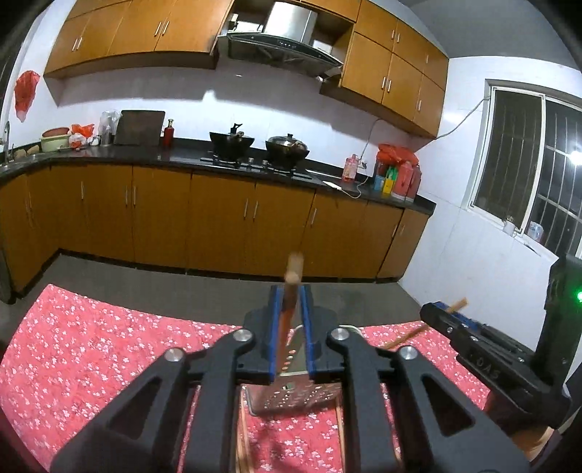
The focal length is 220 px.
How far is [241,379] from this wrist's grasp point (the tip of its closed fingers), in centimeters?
7.0

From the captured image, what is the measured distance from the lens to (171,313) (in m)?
1.073

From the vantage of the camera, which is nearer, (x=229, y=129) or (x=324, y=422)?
(x=324, y=422)

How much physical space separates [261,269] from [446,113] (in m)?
2.173

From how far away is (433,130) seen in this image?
1591 mm

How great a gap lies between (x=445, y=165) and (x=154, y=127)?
8.060ft

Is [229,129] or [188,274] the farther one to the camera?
[229,129]

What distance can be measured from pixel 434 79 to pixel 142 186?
251.5 cm

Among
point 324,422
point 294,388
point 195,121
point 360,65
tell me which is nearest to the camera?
point 294,388

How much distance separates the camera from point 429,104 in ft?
4.807

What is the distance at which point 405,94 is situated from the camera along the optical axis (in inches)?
54.68

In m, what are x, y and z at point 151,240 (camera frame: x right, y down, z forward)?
(-0.873, 0.021, 1.221)

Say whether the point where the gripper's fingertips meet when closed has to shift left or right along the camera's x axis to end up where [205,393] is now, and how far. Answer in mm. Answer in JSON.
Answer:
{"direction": "left", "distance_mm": 24}

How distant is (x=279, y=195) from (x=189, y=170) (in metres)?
0.549

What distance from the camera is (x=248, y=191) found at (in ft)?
4.141

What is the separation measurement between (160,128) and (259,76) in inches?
34.37

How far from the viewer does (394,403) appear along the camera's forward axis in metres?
0.055

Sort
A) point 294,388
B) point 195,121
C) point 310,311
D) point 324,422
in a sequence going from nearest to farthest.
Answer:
1. point 310,311
2. point 294,388
3. point 324,422
4. point 195,121

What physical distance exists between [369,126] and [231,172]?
4.659ft

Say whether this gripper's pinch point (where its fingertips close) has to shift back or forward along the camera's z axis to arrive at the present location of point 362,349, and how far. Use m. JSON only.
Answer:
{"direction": "back", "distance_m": 0.062}

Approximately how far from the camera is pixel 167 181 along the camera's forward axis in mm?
1100

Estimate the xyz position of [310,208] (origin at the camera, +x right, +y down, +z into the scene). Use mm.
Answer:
(127, -183, 1410)

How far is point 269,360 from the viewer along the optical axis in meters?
0.069

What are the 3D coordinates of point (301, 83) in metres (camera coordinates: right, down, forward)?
(0.093, -1.264, 1.528)

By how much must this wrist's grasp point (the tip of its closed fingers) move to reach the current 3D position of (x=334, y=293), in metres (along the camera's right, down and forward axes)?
(0.341, 0.398, 1.528)

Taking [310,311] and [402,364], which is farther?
[310,311]

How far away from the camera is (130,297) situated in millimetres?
1038
